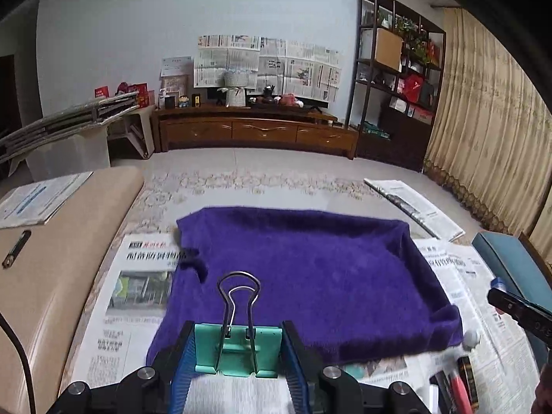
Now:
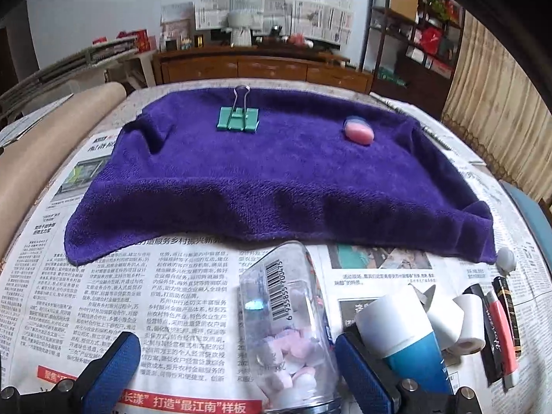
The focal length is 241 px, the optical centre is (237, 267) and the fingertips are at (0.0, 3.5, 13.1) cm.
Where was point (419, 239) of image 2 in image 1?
[400, 350]
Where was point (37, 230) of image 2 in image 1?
[102, 345]
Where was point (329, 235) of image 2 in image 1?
[341, 362]
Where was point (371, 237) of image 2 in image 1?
[367, 357]
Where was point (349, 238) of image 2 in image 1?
[353, 360]
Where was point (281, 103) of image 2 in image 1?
[296, 222]
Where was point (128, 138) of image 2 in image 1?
[186, 276]
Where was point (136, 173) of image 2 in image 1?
[200, 314]
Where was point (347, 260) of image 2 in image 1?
[351, 374]
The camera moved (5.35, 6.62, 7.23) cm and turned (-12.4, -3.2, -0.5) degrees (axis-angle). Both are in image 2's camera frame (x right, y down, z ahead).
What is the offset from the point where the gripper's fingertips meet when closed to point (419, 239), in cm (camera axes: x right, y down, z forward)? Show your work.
In image 1: (400, 350)
Lens distortion: too large to triangulate
Estimated depth ≈ 13.6 cm
Right of the camera ≈ 13.1 cm
Down from the camera ≈ -2.0 cm
From the fingertips = (right, down, depth) − fingertips = (13.1, -2.0, 13.6) − (0.0, 3.5, 13.1) = (13.1, -5.5, 0.5) cm
Between the fingers? no
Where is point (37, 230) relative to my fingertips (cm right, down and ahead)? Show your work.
In image 1: (102, 345)
Lens distortion: too large to triangulate
Estimated depth ≈ 16.3 cm
Right of the camera ≈ -18.5 cm
Down from the camera ≈ -3.4 cm
From the fingertips = (right, down, depth) − fingertips = (-18.5, -3.4, 16.3) − (0.0, 3.5, 13.1) = (-18.5, -6.9, 3.2) cm
Between the fingers? no
